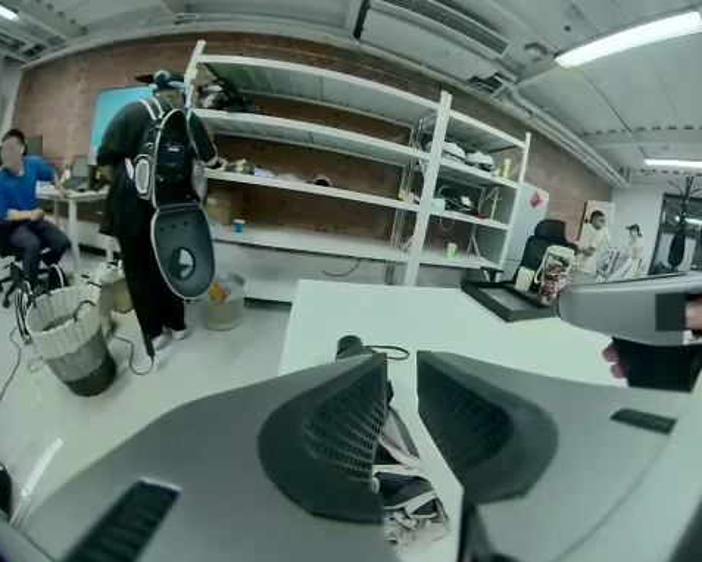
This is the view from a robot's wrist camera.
The shelves at pixel column 368, row 166 sits 2.0 m from the camera.
The spot at column 384, row 38 sits 1.3 m from the camera.
The spot at column 405, row 183 sits 2.0 m from the camera.
